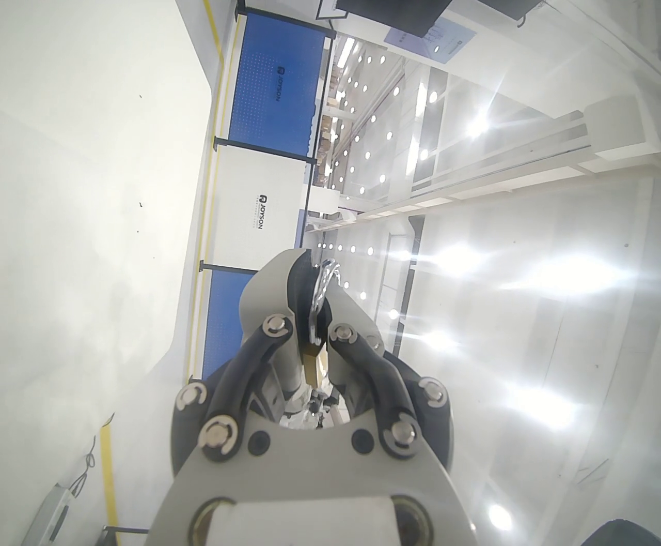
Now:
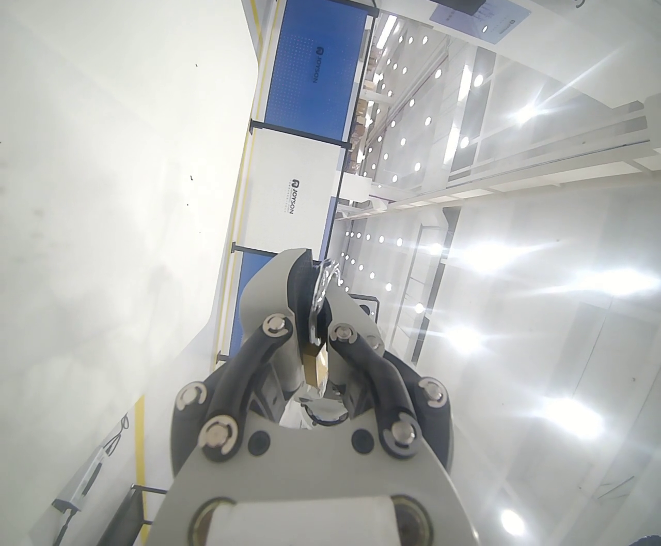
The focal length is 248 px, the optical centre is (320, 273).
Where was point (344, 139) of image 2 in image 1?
[309, 155]
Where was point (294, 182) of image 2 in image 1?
[262, 197]
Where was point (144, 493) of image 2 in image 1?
[118, 534]
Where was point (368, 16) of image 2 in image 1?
[326, 38]
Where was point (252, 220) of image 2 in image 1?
[221, 237]
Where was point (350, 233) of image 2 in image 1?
[322, 245]
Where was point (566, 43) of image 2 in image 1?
[511, 59]
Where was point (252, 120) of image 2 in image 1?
[215, 137]
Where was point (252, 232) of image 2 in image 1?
[220, 249]
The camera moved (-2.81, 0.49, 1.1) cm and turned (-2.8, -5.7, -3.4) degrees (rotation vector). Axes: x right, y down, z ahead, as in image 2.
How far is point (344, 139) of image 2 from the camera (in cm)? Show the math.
In image 1: (309, 155)
Lens distortion: small
Corrected for the turn = (309, 155) rotated by (2.8, 5.7, 3.4) degrees = (341, 140)
Parallax in x = 341 - 344 = -3 px, too small to triangulate
Estimated depth ≈ 274.9 cm
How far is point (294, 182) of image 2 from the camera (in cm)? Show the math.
In image 1: (262, 197)
Lens distortion: small
Corrected for the turn = (262, 197) rotated by (2.8, 5.7, 3.4) degrees = (292, 182)
Parallax in x = 292 - 294 = -2 px, too small to triangulate
Estimated depth ≈ 285.2 cm
